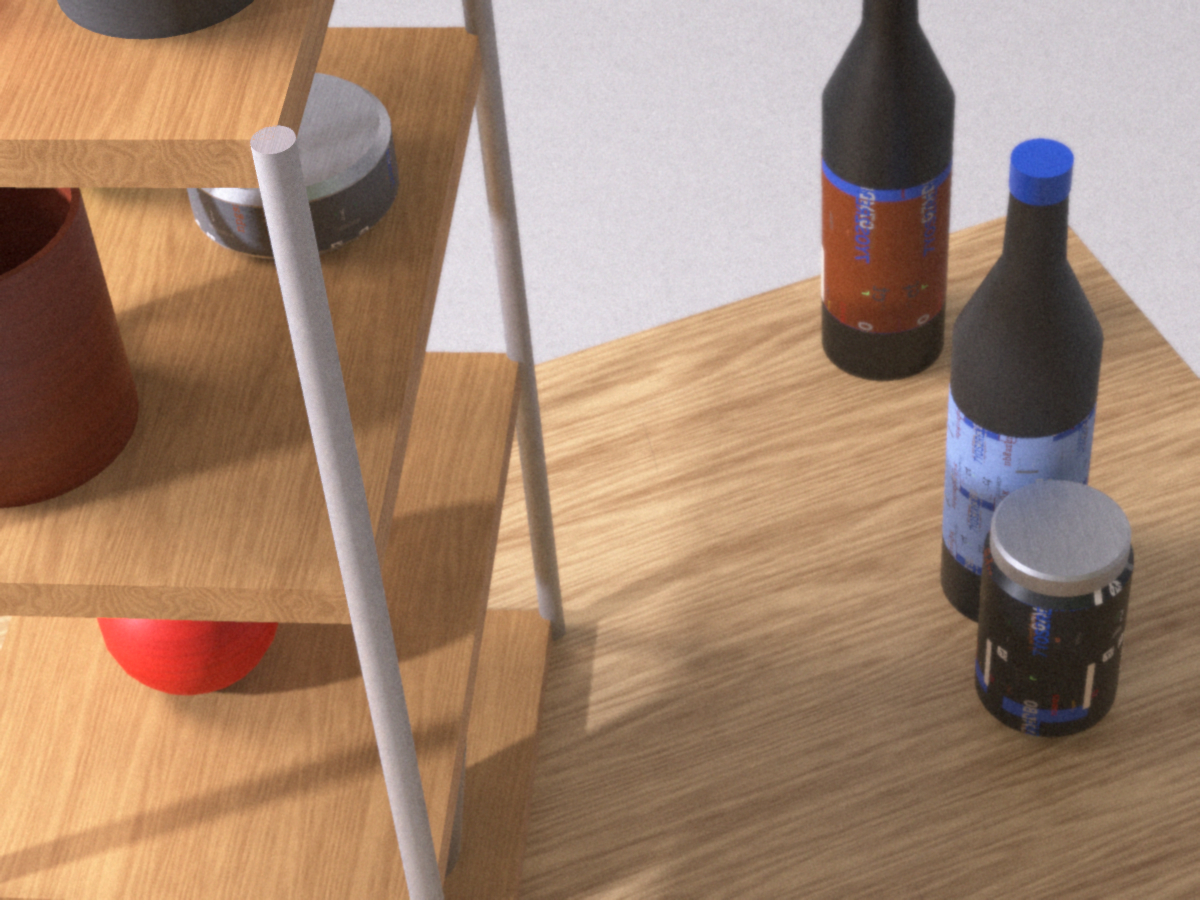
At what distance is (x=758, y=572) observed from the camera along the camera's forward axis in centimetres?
138.1

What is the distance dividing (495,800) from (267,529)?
43.0 centimetres

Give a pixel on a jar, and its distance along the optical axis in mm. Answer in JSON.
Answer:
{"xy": [1053, 608], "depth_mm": 1206}

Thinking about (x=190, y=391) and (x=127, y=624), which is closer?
(x=190, y=391)

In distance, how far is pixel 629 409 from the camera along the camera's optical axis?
1481 mm

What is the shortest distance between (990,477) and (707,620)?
0.628 feet

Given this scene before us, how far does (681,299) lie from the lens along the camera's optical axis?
2584mm

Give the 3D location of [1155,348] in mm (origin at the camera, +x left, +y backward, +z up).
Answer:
(-341, -1489, 62)

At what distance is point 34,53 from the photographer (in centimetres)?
73.7

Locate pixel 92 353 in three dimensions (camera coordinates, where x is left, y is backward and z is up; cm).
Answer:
(18.0, -85.9, 3.4)

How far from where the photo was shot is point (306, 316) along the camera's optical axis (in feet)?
2.423

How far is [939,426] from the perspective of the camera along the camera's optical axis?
1.454m

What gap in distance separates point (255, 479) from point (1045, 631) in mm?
493

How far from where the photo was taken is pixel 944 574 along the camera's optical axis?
1350mm

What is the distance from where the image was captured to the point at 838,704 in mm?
1310

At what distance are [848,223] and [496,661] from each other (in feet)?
1.077

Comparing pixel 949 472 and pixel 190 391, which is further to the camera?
pixel 949 472
